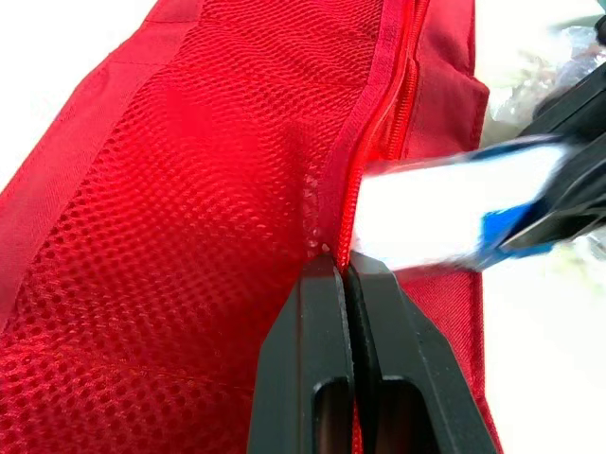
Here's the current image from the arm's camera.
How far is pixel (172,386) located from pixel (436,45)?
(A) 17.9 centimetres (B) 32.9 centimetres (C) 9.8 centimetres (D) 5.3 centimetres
(A)
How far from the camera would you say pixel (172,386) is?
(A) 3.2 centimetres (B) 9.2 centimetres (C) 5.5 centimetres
(B)
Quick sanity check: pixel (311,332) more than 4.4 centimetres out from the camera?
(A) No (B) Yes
(B)
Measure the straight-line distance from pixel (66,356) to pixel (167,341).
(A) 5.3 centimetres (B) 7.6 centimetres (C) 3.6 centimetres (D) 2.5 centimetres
(D)
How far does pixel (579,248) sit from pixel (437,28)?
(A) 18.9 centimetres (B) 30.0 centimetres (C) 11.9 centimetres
(C)
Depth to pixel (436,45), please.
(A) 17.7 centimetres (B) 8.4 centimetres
(A)
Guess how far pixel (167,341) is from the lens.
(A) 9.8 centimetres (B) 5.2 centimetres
(A)
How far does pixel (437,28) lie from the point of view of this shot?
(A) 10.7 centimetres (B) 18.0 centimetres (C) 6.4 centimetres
(B)
